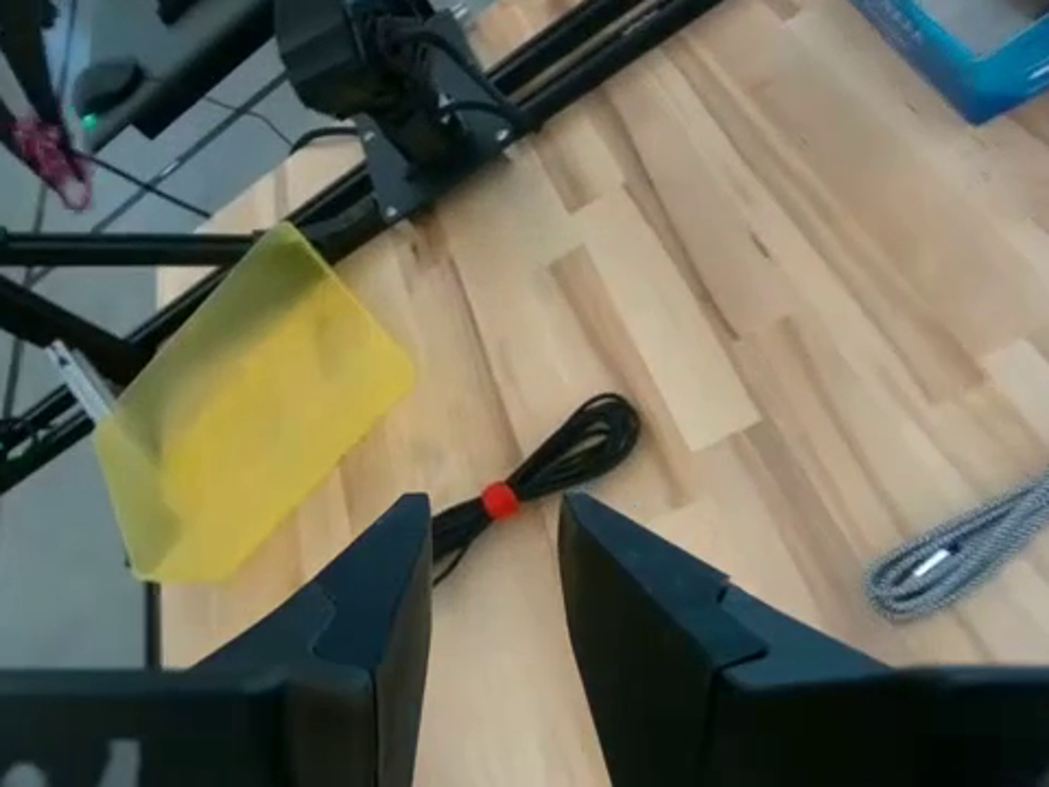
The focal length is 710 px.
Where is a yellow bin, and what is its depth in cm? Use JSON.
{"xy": [263, 390], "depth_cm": 62.1}
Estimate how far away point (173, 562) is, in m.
0.510
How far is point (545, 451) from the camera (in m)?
0.433
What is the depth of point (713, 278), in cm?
43.4
